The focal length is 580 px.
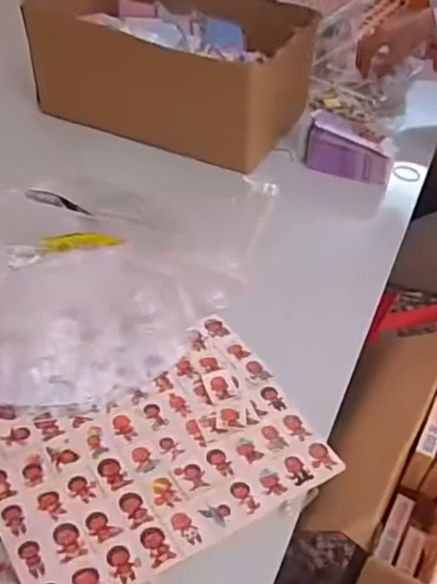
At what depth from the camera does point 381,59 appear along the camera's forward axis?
3.836 feet

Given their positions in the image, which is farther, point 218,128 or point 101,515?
point 218,128

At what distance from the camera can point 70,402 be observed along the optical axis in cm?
54.9

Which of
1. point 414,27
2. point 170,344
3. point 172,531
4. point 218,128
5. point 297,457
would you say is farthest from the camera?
point 414,27

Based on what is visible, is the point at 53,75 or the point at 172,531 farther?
the point at 53,75

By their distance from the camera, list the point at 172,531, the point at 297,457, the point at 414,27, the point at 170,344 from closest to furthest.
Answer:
the point at 172,531 < the point at 297,457 < the point at 170,344 < the point at 414,27

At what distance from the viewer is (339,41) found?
126.9 cm

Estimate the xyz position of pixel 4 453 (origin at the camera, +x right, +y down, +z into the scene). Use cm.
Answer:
(-19.5, 14.8, 51.9)

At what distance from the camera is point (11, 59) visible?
140.1 centimetres

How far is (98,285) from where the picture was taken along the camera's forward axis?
0.60 m

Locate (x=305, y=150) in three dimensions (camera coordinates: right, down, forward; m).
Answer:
(0.139, -0.216, 0.964)

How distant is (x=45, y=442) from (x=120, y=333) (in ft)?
0.44

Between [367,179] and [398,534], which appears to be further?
[367,179]

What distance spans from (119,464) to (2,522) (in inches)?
4.24

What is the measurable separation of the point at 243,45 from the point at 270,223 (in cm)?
30.8

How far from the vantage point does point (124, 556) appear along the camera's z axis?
45.1 cm

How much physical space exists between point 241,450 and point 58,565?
190 millimetres

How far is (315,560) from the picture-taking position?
1.10 m

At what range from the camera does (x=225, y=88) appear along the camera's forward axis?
0.89m

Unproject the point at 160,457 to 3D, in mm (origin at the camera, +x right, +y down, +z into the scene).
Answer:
(-54, 155, 523)

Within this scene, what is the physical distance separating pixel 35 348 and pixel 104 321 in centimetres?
7.4

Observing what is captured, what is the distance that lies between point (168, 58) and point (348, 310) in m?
0.48

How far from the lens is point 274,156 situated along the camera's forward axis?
0.96 meters
